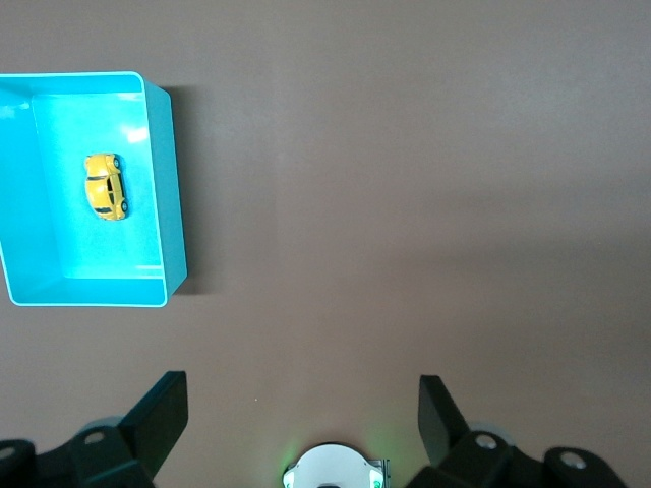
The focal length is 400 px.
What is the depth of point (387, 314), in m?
0.666
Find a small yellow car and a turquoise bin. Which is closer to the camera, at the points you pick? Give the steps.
Small yellow car: at (105, 190), depth ≈ 59.8 cm
Turquoise bin: at (66, 256), depth ≈ 66.8 cm
Depths: 59.8 < 66.8
Answer: small yellow car
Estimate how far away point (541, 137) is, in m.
0.587
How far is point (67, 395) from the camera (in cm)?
73.2
